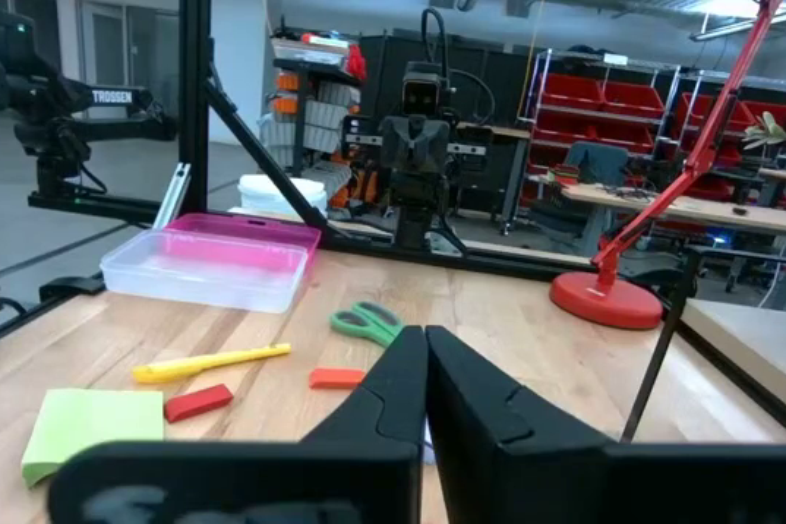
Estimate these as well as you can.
> If this image were a map with north pointing up, which of the red block located at <192, 404> or the green scissors would lie further north?
the green scissors
> If horizontal pixel positions are counted from the image's right edge, is the red block located at <192, 404>'s value smaller or larger than the gripper's?
larger
> If the red block located at <192, 404> and the green scissors swapped places, which one would move leftward in the picture, the green scissors or the red block located at <192, 404>?
the green scissors
> Were the photo printed and hung upside down on a wall, which of the green scissors or the red block located at <192, 404> would be seen nearer the ceiling?
the red block
